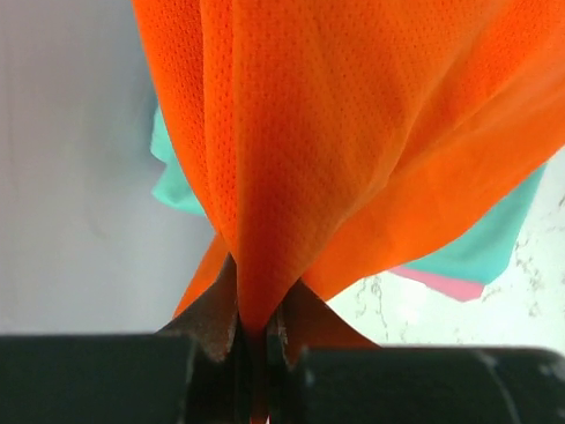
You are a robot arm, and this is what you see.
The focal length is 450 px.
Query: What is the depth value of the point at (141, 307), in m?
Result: 0.378 m, roughly.
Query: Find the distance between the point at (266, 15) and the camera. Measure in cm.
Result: About 8.3 cm from the camera.
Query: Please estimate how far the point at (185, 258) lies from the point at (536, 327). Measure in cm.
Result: Best guess: 28.7 cm.
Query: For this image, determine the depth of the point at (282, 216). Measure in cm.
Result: The depth is 9.5 cm.
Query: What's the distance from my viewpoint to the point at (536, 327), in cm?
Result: 33.4 cm, roughly.
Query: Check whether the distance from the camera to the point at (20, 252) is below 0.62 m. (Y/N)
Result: Y.
